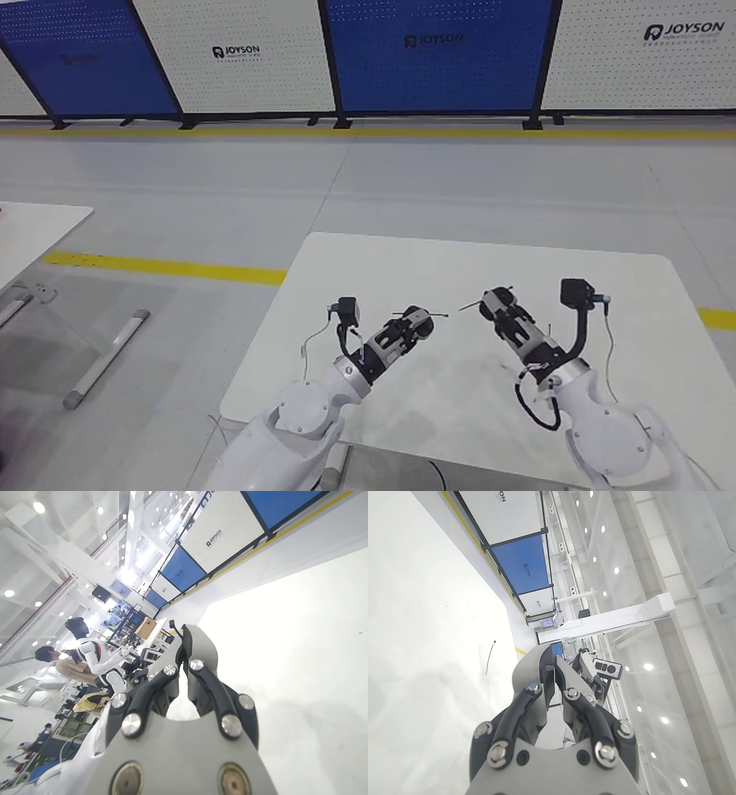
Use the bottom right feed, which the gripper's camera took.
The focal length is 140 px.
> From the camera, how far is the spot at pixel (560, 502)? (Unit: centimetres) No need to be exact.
~445 cm
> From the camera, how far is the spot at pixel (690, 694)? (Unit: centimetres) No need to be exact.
~270 cm
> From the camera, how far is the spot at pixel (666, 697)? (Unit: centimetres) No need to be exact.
~315 cm
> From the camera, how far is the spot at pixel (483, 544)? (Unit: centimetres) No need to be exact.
~136 cm
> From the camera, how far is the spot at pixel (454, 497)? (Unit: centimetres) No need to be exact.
~111 cm
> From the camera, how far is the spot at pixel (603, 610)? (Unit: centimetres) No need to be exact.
~462 cm
